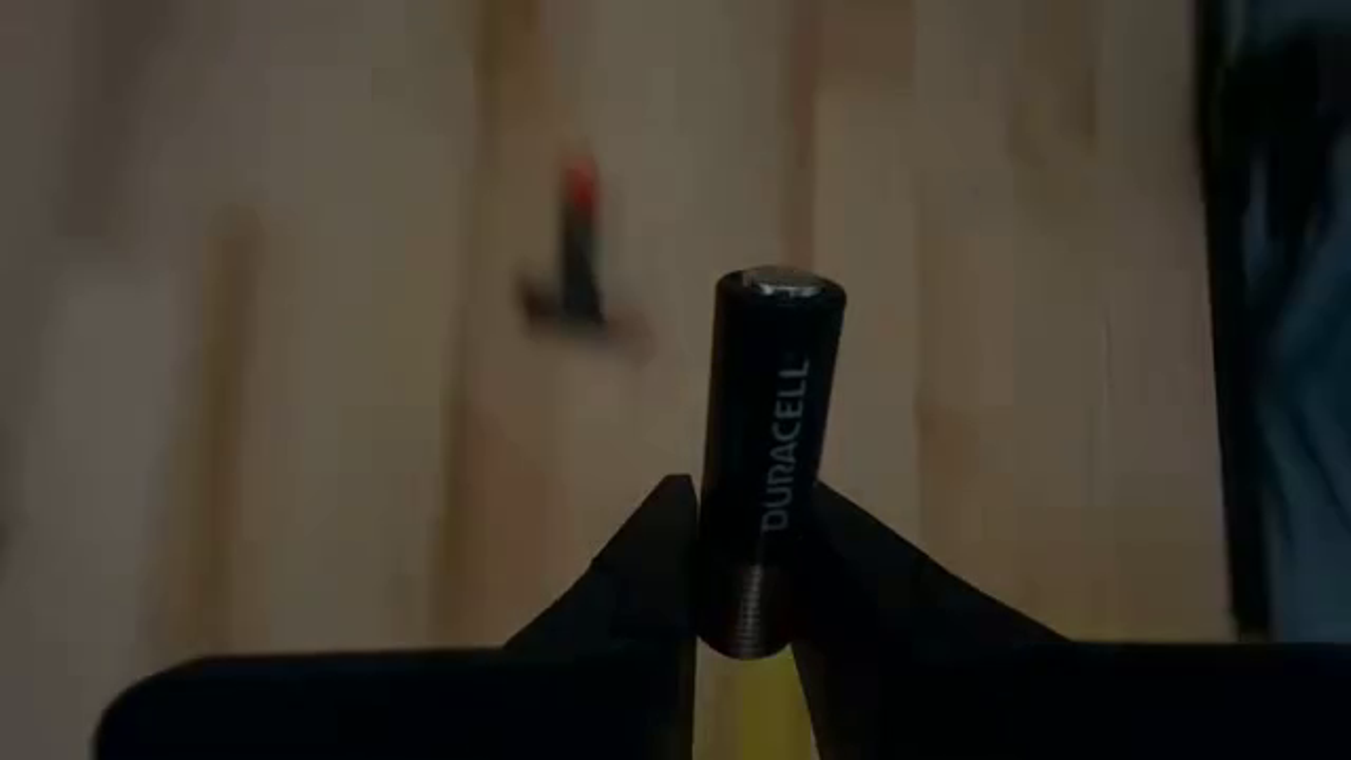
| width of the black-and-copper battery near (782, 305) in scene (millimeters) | 13 |
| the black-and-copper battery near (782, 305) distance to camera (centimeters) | 7 |
